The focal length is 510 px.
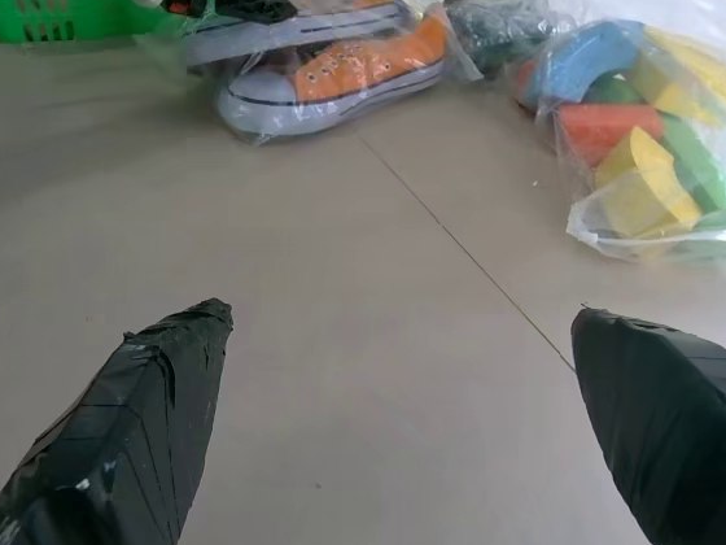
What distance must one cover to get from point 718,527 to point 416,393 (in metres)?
0.225

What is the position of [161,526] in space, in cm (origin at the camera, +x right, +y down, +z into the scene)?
(-2.7, 3.3, 6.5)

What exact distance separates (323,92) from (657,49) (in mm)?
297

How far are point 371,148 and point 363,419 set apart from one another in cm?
28.3

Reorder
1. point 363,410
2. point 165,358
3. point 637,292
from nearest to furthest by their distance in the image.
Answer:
point 165,358 → point 363,410 → point 637,292

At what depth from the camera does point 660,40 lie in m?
0.471

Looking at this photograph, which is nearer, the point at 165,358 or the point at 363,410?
the point at 165,358

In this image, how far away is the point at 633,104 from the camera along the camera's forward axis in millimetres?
469

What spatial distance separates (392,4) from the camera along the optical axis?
0.537 m

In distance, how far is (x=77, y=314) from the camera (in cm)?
29.1

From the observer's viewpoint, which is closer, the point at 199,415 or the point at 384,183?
the point at 199,415

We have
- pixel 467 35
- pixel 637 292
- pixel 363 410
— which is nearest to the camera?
pixel 363 410

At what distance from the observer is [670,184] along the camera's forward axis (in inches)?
15.18

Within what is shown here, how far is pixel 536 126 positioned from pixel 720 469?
53.7cm

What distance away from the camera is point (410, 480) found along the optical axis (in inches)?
9.67

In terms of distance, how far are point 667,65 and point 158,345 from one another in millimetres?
514

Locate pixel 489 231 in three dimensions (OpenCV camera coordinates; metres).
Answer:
(0.101, -0.032, 0.414)

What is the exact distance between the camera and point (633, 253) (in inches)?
15.73

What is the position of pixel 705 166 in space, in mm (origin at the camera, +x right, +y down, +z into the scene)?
(258, -79, 391)

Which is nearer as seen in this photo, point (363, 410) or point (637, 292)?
point (363, 410)

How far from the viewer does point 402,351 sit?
0.308 meters

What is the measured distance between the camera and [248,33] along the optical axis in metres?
0.425
